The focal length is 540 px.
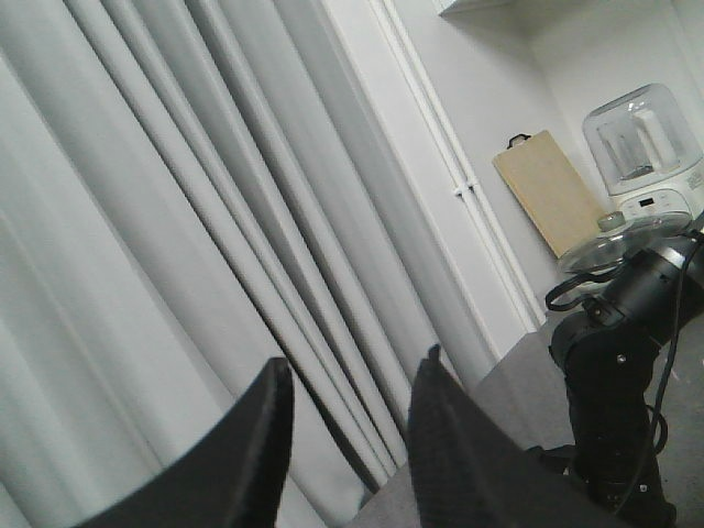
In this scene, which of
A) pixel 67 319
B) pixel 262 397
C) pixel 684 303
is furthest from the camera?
pixel 67 319

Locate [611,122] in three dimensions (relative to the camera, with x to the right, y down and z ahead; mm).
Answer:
(642, -297, 1360)

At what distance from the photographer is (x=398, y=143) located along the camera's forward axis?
3.735 ft

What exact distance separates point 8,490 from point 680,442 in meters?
0.77

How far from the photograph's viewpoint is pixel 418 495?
0.10 metres

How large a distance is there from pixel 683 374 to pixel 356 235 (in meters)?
0.56

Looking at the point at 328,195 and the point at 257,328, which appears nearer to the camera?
the point at 257,328

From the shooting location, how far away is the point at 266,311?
0.86 meters

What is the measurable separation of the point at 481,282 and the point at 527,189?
0.31 metres

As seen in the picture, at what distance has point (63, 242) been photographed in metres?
0.69

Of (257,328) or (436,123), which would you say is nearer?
(257,328)

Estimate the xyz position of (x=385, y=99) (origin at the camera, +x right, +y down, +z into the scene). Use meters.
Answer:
(0.069, -0.302, 1.151)

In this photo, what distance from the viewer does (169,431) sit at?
717 mm

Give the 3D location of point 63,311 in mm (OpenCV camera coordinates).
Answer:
(-364, 88, 688)

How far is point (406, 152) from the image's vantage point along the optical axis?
1149mm

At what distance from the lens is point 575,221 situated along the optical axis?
1.38m

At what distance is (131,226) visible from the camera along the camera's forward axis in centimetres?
77.4

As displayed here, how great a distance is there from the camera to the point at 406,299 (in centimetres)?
103.3

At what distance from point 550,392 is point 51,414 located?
726mm

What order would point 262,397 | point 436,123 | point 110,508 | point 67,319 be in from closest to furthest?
point 110,508
point 262,397
point 67,319
point 436,123

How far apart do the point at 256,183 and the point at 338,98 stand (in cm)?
28.0

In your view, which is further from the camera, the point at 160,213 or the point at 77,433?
the point at 160,213

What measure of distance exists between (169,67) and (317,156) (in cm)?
28.7
